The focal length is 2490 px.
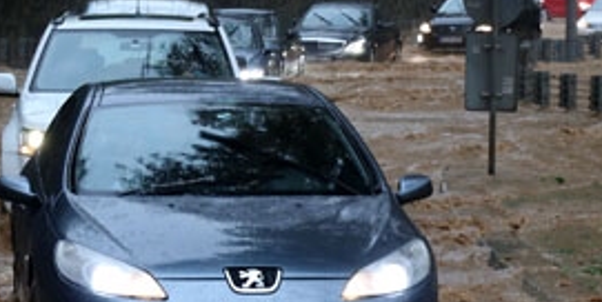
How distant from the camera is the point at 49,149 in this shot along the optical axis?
40.7 ft

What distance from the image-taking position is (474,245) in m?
17.9

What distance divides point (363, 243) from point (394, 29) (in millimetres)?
42909

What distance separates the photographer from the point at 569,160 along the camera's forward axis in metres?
26.7

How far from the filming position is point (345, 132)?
39.9ft

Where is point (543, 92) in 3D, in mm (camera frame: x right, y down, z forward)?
(3546, -863, 36598)

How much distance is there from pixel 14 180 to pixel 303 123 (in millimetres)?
1459

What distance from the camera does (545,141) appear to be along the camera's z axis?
2963cm

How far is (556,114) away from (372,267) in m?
24.6

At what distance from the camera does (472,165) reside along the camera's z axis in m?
25.7

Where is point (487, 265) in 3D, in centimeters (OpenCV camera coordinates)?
(124, 76, 1664)

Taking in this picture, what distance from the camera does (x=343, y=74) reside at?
46.5 meters

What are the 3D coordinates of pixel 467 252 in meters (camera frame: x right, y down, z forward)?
(1.17, 0.71, 17.55)

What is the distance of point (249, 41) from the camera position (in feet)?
115

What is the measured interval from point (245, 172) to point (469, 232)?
7.33m

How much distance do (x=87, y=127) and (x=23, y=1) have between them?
132 ft

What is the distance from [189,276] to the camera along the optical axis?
405 inches
